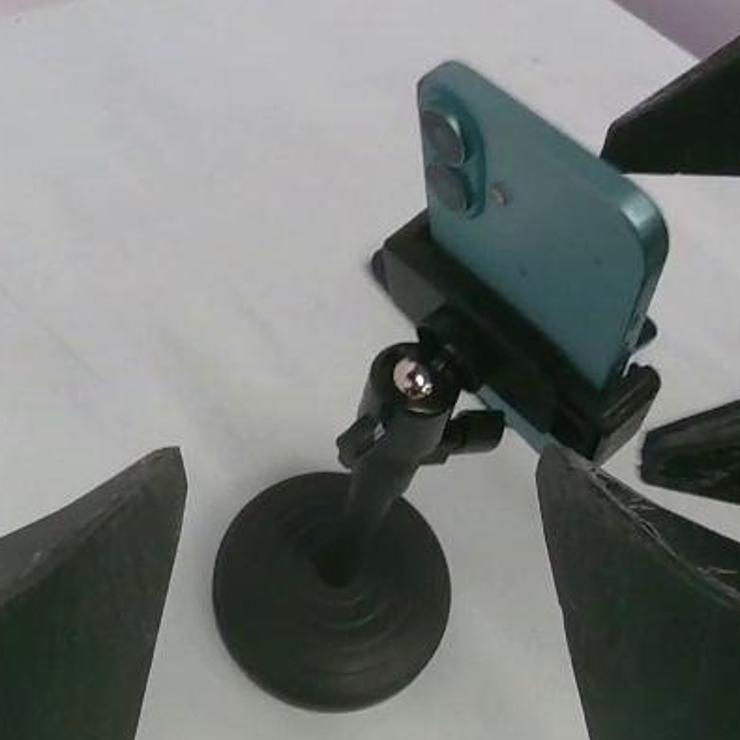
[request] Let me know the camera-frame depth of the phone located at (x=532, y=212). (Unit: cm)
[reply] Maybe 16.2 cm.
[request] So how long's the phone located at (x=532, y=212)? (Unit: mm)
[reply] Estimated 68 mm.
